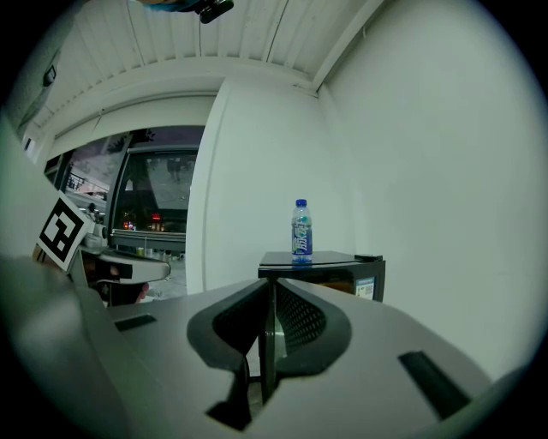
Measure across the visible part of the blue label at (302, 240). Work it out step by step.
True span ≈ 9.8 cm
Endpoints: (302, 224), (302, 254)
Span in the image = 254 - 224 = 30 px
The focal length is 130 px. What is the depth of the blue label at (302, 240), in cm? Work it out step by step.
Depth = focal length · true span / span in the image = 130 · 9.8 / 30 = 42.5 cm
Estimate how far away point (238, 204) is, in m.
0.727
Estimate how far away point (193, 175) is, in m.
0.672
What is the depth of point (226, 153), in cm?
76.1
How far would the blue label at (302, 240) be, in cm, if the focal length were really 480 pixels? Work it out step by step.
Depth = focal length · true span / span in the image = 480 · 9.8 / 30 = 156.8 cm
